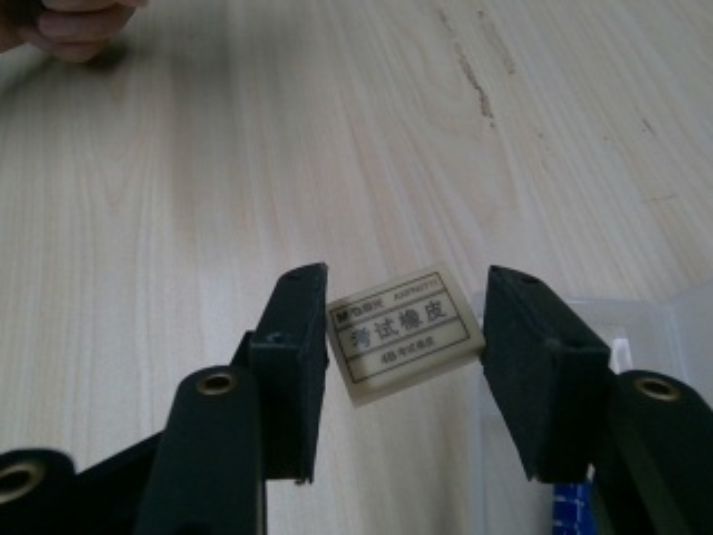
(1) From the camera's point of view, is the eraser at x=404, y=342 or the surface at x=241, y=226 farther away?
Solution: Given the surface at x=241, y=226 and the eraser at x=404, y=342, the farther one from the lens is the surface at x=241, y=226.
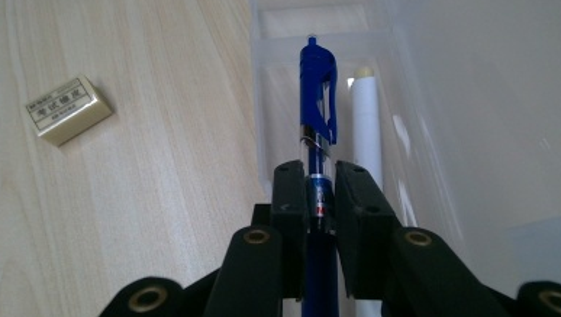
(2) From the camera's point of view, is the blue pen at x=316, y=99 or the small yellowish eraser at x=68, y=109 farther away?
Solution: Given the small yellowish eraser at x=68, y=109 and the blue pen at x=316, y=99, the farther one from the lens is the small yellowish eraser.
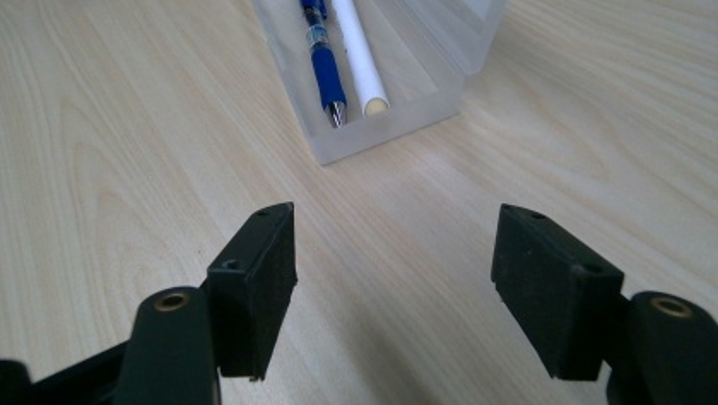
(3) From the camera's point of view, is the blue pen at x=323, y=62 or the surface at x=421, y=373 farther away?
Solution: Given the surface at x=421, y=373 and the blue pen at x=323, y=62, the farther one from the lens is the blue pen at x=323, y=62.
